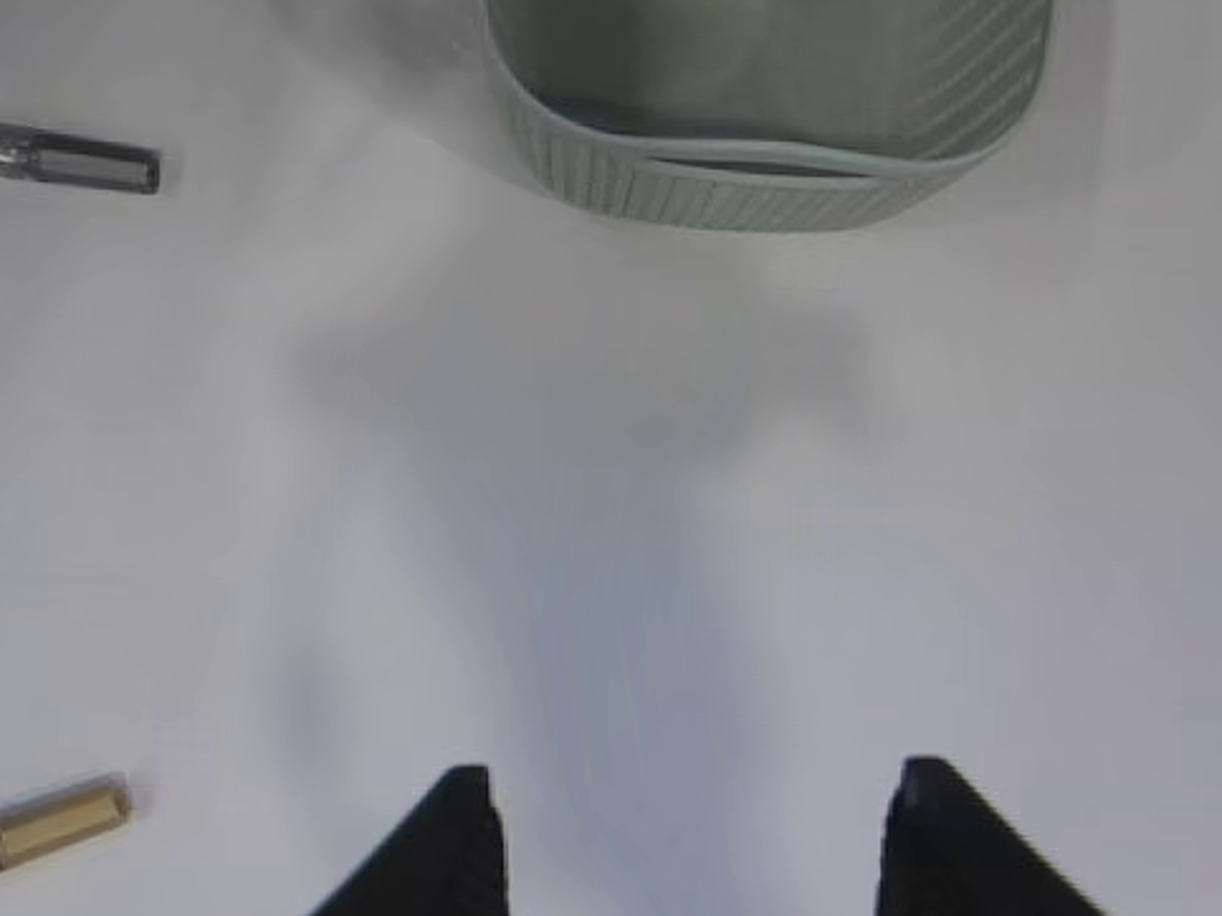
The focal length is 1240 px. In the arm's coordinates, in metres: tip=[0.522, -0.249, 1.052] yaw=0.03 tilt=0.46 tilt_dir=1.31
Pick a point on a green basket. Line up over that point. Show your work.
Green basket: at (757, 178)
Where the gripper would land: (554, 631)
Offset right in the image ~ 0.050 m
Offset up in the image ~ 0.121 m
Image right, in the arm's axes = (cos(yaw), sin(yaw)) = (cos(0.03), sin(0.03)) = (1.000, 0.030)
Image up, in the arm's axes = (-sin(yaw), cos(yaw)) = (-0.030, 1.000)
Move = offset right * image right + offset up * image up = 0.050 * (1.000, 0.030) + 0.121 * (-0.030, 1.000) = (0.046, 0.122) m
Target = tip + move = (0.522, -0.249) + (0.046, 0.122) = (0.568, -0.127) m
Distance to move = sqrt(0.046**2 + 0.122**2) = 0.130 m
Lined up before moving (within 0.02 m)? 0.130 >= 0.02, so no
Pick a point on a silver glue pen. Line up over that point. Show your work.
Silver glue pen: at (24, 153)
Where the gripper would land: (554, 631)
Offset right in the image ~ -0.151 m
Offset up in the image ~ 0.142 m
Image right, in the arm's axes = (cos(yaw), sin(yaw)) = (cos(0.03), sin(0.03)) = (1.000, 0.030)
Image up, in the arm's axes = (-sin(yaw), cos(yaw)) = (-0.030, 1.000)
Move = offset right * image right + offset up * image up = -0.151 * (1.000, 0.030) + 0.142 * (-0.030, 1.000) = (-0.155, 0.137) m
Target = tip + move = (0.522, -0.249) + (-0.155, 0.137) = (0.367, -0.112) m
Distance to move = sqrt((-0.155)**2 + 0.137**2) = 0.207 m
Lined up before moving (within 0.02 m)? 0.207 >= 0.02, so no
